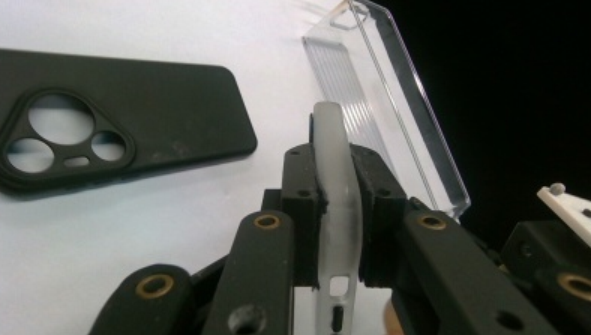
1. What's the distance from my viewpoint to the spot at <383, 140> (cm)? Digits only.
43.0
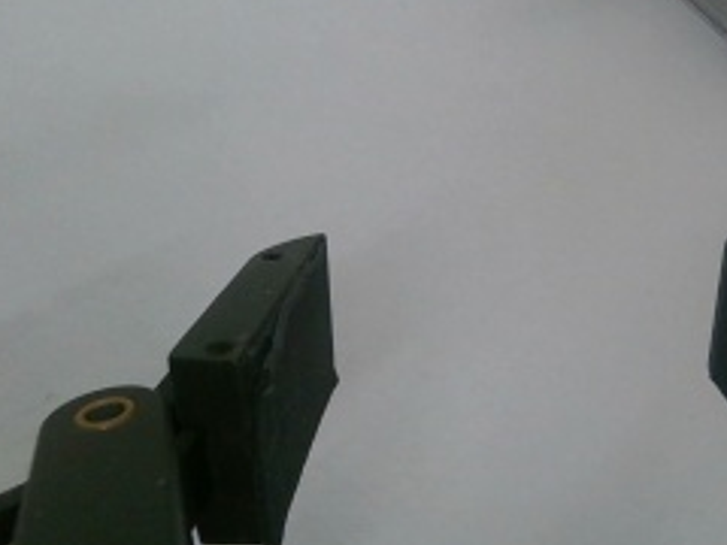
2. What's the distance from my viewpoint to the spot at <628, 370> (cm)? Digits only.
20.0
